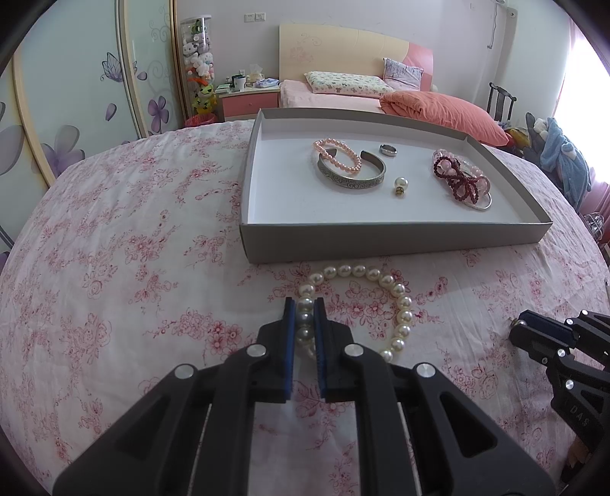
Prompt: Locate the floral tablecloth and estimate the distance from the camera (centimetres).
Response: 114,248, 15 centimeters

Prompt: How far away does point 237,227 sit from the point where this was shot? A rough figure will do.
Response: Somewhere near 17 centimeters.

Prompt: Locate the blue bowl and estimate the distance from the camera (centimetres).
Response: I can't answer that: there isn't a blue bowl in the photo.

